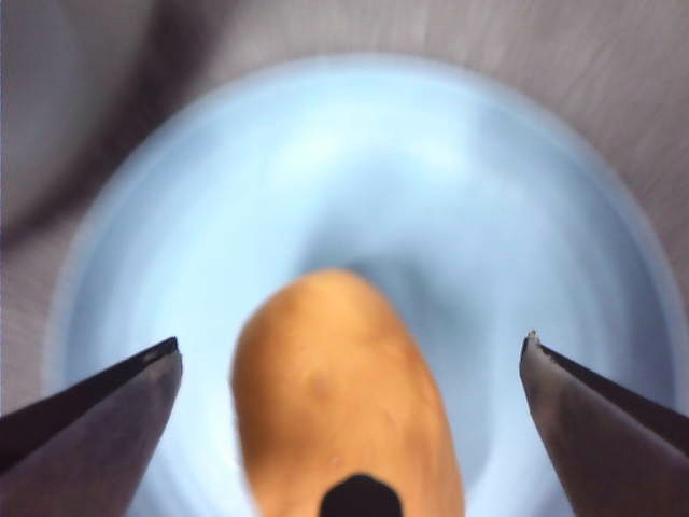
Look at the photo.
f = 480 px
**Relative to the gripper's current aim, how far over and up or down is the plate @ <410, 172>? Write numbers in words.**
two centimetres right / four centimetres up

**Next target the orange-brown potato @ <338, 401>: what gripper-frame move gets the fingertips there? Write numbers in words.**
zero centimetres left / one centimetre down / one centimetre back

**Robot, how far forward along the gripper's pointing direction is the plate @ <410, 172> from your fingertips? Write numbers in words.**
seven centimetres

